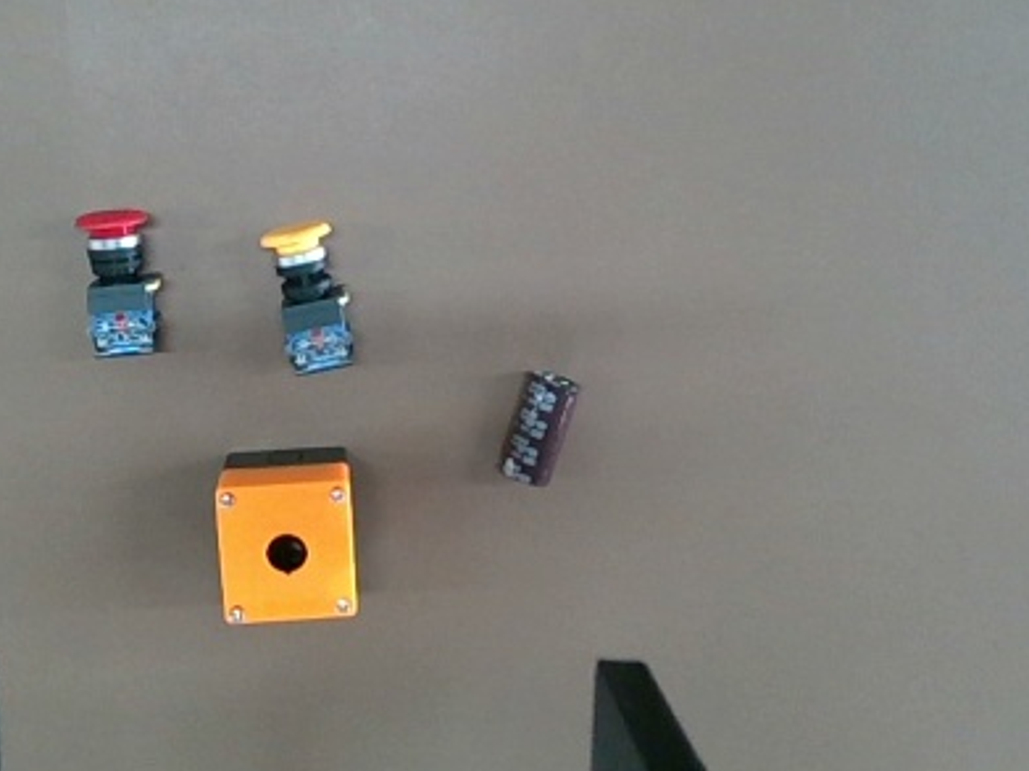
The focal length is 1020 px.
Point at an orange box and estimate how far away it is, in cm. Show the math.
Pixel: (280, 501)
Edges: (281, 451), (289, 620)
Size in the image = √((289 - 281)² + (620 - 451)²) = 169 px
Actual size ≈ 9.2 cm
Depth = focal length · actual size / size in the image = 1020 · 9.2 / 169 = 55.5 cm
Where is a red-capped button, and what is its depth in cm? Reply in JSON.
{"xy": [106, 224], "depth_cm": 54.4}
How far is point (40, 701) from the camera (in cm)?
62.3
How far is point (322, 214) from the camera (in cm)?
57.5
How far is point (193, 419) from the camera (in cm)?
59.4
